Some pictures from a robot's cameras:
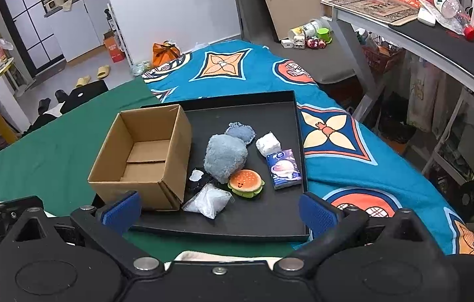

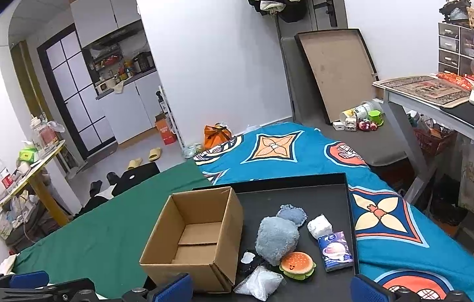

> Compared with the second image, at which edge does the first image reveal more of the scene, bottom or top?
Bottom
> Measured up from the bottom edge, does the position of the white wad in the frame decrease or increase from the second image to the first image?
Increase
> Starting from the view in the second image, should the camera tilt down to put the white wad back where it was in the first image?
Yes
